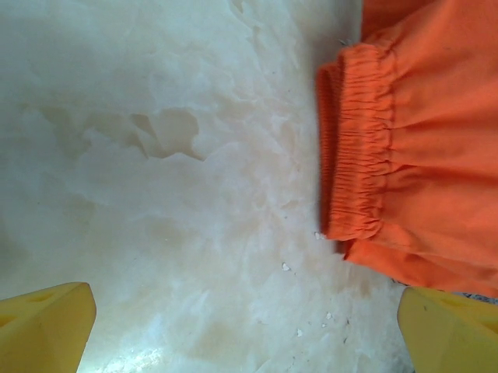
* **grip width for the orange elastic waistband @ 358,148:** 5.6 cm
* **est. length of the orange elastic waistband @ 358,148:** 15.4 cm
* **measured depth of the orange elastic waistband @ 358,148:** 24.8 cm
